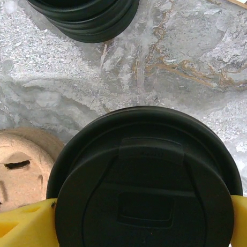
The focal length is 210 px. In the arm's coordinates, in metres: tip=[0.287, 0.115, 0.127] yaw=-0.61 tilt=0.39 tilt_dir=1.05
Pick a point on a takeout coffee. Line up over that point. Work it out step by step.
Takeout coffee: at (144, 193)
Going straight down, the gripper lands at: (144, 208)
Error right in the picture ~ 0.001 m
Error up in the picture ~ 0.013 m
Picture right, in the arm's axes = (cos(yaw), sin(yaw)) = (cos(-0.61), sin(-0.61)) = (0.820, -0.573)
Picture up, in the arm's axes = (-sin(yaw), cos(yaw)) = (0.573, 0.820)
Move = error right * picture right + error up * picture up = 0.001 * (0.820, -0.573) + 0.013 * (0.573, 0.820) = (0.008, 0.010) m
Goal = tip + move = (0.287, 0.115) + (0.008, 0.010) = (0.295, 0.125) m
Length of the move = sqrt(0.008**2 + 0.010**2) = 0.013 m
Lined up to begin with (within 0.02 m)? 0.013 < 0.02, so yes
